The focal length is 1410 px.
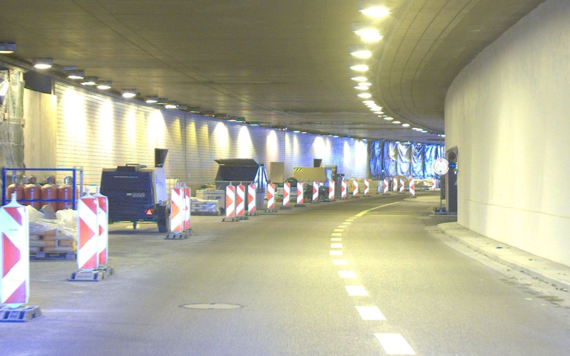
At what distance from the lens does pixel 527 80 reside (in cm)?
2739

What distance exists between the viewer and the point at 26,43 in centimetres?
3201

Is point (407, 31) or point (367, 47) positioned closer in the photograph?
point (407, 31)

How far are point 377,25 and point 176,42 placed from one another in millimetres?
6607

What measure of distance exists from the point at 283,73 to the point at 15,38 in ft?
40.8

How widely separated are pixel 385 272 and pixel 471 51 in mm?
12477

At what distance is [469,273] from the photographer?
71.3 feet

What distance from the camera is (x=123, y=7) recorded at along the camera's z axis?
25.0 m

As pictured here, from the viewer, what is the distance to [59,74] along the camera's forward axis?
134 ft

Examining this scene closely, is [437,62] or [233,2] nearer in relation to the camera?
[233,2]

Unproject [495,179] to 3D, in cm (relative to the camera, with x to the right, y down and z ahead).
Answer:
(494, 4, 3326)

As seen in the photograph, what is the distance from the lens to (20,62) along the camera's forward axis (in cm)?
3529

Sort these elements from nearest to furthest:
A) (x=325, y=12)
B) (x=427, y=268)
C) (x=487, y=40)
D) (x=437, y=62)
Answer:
1. (x=427, y=268)
2. (x=325, y=12)
3. (x=487, y=40)
4. (x=437, y=62)

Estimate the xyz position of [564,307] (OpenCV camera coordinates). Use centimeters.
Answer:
(326, 150, 1651)

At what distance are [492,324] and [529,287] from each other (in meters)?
4.77

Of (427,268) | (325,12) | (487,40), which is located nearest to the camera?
(427,268)

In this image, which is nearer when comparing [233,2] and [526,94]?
[233,2]

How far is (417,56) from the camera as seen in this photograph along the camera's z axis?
114 feet

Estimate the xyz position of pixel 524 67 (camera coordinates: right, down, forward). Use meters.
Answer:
(4.67, -2.15, 27.65)

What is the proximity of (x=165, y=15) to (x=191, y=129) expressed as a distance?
36.6 m

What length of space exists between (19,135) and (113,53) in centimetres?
316

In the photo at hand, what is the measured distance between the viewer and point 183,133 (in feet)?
199

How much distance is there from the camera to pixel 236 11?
25.2 meters
